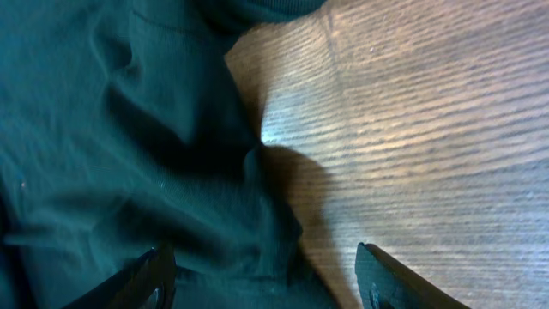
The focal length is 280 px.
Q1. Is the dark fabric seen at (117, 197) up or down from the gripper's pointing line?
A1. down

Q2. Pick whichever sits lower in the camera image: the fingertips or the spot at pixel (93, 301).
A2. the spot at pixel (93, 301)

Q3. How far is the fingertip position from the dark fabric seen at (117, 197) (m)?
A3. about 0.148 metres

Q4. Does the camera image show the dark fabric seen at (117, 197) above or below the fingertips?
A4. above

